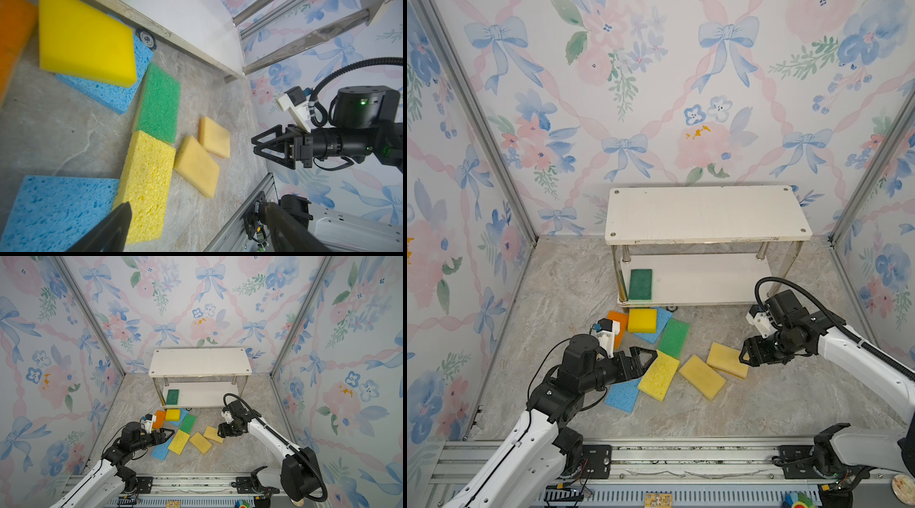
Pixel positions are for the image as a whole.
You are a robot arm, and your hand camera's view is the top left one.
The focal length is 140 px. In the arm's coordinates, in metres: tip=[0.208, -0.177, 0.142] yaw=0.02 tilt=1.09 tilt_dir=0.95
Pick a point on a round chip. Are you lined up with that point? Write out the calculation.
Round chip: pixel (146, 39)
Spot straight below the gripper: (126, 198)
Error right in the image ≈ 0.008 m
Error up in the image ≈ 0.244 m
Image right, in the arm's axes = (cos(yaw), sin(yaw)) = (cos(0.02), sin(0.02)) = (1.000, 0.020)
Image up, in the arm's axes = (-sin(yaw), cos(yaw)) = (-0.020, 1.000)
Move = error right · image right + error up · image up = 0.008 · (1.000, 0.020) + 0.244 · (-0.020, 1.000) = (0.003, 0.244) m
Goal = tip + move = (0.208, -0.177) + (0.003, 0.244) = (0.211, 0.067) m
Length of the move = √(0.003² + 0.244²) = 0.244 m
Lined up (within 0.02 m)? 0.244 ≥ 0.02, so no
